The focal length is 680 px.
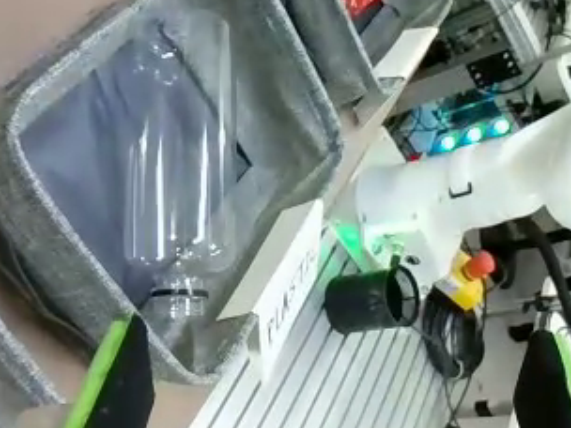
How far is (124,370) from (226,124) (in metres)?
0.49

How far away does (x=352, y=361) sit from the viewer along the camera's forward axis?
0.92m

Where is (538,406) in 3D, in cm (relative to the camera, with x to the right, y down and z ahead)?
(4.9, 3.8, 12.4)

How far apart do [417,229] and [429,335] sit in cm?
22.6

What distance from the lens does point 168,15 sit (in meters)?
0.56

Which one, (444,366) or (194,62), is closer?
(194,62)

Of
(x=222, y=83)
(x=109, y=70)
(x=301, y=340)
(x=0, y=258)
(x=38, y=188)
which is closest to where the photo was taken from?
(x=38, y=188)

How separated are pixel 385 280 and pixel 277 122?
0.35 metres

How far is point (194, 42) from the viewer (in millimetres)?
569

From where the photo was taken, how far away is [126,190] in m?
0.51

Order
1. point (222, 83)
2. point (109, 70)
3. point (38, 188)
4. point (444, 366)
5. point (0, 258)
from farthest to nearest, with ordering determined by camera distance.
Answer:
point (444, 366) → point (222, 83) → point (109, 70) → point (0, 258) → point (38, 188)

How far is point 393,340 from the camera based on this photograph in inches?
39.80

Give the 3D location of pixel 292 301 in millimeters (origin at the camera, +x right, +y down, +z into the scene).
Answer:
(5, 72, 558)

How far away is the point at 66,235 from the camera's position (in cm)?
35.9

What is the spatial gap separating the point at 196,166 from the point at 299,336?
35.0 cm

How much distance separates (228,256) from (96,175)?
0.418ft

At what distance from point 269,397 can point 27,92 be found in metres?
0.54

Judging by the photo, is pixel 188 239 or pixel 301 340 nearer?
pixel 188 239

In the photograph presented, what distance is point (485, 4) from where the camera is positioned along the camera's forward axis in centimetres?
184.5

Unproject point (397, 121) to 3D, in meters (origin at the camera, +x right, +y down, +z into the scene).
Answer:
(0.384, -0.318, 2.305)

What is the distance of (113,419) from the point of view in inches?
4.57

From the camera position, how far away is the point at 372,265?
96.8 centimetres
